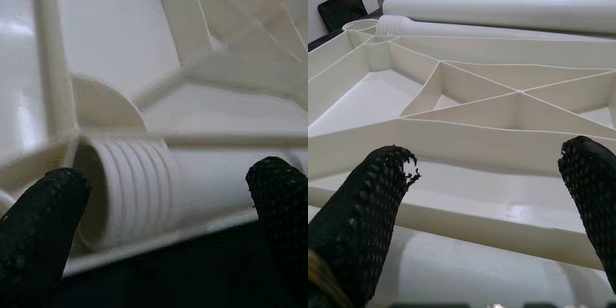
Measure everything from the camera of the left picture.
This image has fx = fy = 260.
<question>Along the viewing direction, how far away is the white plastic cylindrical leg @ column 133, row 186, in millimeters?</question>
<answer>102 millimeters</answer>
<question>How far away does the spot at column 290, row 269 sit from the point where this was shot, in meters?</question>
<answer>0.069 meters</answer>
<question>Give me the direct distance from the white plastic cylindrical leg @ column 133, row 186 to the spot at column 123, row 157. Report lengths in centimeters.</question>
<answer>1.2 centimeters</answer>
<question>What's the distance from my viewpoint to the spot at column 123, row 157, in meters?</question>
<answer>0.098 meters</answer>
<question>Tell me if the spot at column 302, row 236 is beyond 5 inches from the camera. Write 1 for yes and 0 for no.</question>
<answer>0</answer>
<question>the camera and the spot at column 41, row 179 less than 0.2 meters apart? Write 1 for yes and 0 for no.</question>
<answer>1</answer>
